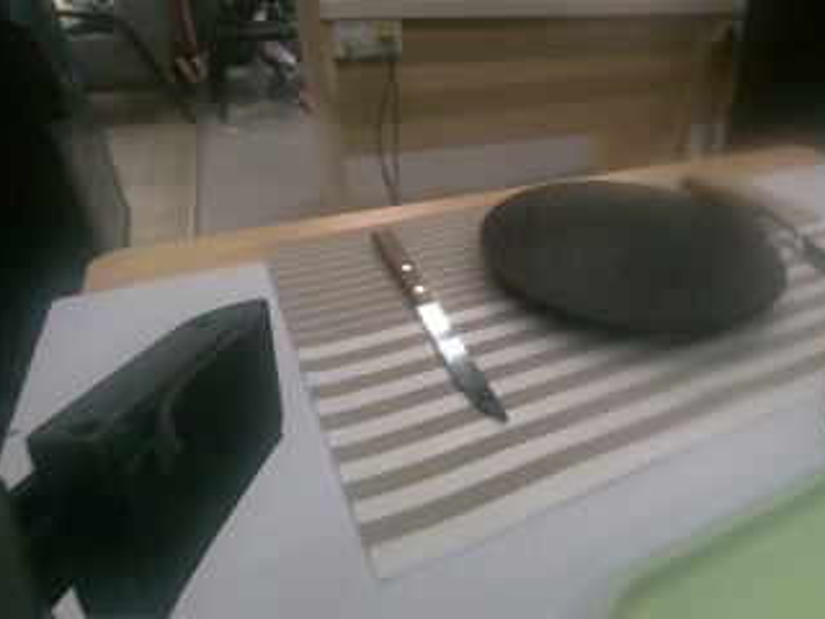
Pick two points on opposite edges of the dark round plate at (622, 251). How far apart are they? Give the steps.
Physical size ≈ 20.3 cm
Edges: (479, 237), (784, 275)
Apparent size = √((784 − 479)² + (275 − 237)²) = 307 px
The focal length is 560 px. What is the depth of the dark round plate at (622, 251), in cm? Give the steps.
Distance from the camera = focal length × physical size ÷ apparent size = 560 × 20.3 ÷ 307 = 37.0 cm
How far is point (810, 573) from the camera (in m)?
0.21
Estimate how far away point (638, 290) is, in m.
0.37
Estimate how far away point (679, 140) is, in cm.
206.4
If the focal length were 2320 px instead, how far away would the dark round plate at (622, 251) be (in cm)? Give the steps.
Distance from the camera = focal length × physical size ÷ apparent size = 2320 × 20.3 ÷ 307 = 153.4 cm
